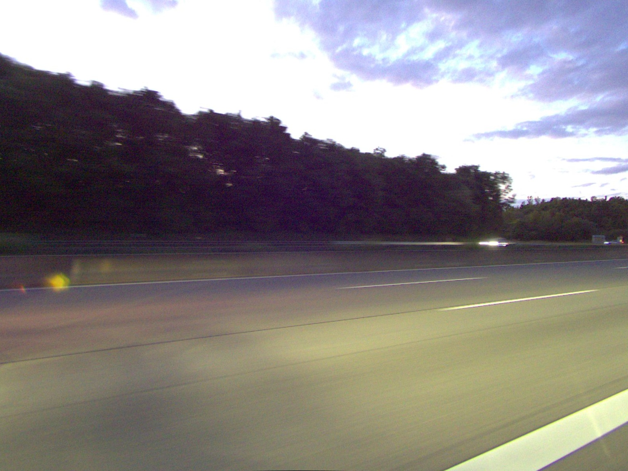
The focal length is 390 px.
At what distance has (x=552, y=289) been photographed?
1160 centimetres

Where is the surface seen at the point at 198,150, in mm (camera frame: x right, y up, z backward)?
(-11251, 7946, -37105)

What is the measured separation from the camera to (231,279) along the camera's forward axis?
12758 millimetres

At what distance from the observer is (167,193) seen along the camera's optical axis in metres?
36.3

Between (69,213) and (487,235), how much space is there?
6346 cm

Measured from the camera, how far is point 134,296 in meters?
8.89

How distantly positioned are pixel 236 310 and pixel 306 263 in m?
7.95

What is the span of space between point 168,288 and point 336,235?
37.5 meters

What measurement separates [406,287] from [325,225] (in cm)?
3593

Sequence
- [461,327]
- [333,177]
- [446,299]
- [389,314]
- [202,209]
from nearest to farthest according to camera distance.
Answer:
[461,327] → [389,314] → [446,299] → [202,209] → [333,177]

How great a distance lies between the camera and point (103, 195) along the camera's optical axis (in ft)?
108

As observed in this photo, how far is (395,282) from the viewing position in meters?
12.6

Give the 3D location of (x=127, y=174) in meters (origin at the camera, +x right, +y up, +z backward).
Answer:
(-15.91, 5.04, -32.52)

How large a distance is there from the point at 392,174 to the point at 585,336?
4939 centimetres

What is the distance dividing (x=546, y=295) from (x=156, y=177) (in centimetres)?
3369

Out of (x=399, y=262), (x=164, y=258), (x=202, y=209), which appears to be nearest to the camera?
(x=164, y=258)

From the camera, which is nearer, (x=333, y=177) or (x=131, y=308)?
(x=131, y=308)

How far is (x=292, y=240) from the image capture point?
4284cm

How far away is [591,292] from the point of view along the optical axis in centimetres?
1101

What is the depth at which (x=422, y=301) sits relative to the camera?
9.03 meters

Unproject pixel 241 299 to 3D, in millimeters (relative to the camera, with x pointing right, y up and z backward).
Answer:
(-1671, -1406, -8829)

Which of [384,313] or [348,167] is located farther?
[348,167]

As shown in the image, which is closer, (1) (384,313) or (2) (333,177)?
(1) (384,313)
